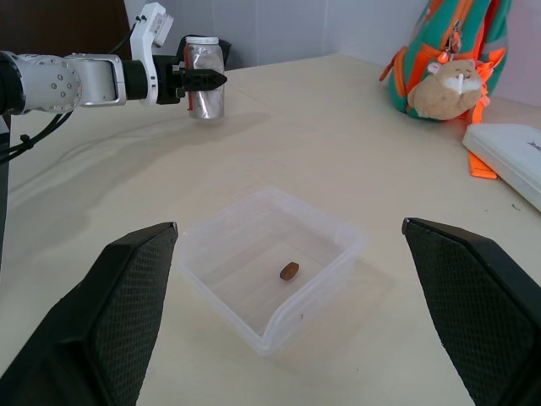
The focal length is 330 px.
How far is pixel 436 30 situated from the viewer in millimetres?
510

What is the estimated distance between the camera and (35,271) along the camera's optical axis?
27.1 cm

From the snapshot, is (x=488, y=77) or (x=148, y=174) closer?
(x=148, y=174)

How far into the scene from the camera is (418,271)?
0.09 m

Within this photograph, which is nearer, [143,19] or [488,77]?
[143,19]

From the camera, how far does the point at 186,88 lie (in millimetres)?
436

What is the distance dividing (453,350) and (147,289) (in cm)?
7.2

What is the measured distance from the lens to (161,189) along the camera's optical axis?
1.235ft

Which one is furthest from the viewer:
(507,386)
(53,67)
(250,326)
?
(53,67)

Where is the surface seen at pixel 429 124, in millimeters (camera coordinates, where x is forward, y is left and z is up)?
(545, -268, 121)

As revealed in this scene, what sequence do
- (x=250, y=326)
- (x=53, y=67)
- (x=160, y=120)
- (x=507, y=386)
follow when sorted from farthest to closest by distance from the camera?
1. (x=160, y=120)
2. (x=53, y=67)
3. (x=250, y=326)
4. (x=507, y=386)

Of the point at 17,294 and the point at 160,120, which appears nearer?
the point at 17,294

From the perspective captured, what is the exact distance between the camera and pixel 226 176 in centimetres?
40.3

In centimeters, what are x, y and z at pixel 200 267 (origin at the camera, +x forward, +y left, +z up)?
(27.9, 5.5, -5.7)

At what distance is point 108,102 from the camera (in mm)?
383

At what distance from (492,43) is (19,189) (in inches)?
28.73

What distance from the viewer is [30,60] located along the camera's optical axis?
312mm

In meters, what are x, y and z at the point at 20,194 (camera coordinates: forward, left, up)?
(0.356, 0.265, 0.004)

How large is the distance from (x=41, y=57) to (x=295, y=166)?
0.958ft

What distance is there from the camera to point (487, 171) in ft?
1.38

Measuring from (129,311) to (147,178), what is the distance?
0.35 metres

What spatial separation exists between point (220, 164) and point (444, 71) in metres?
0.34

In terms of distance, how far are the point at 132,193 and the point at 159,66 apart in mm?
165
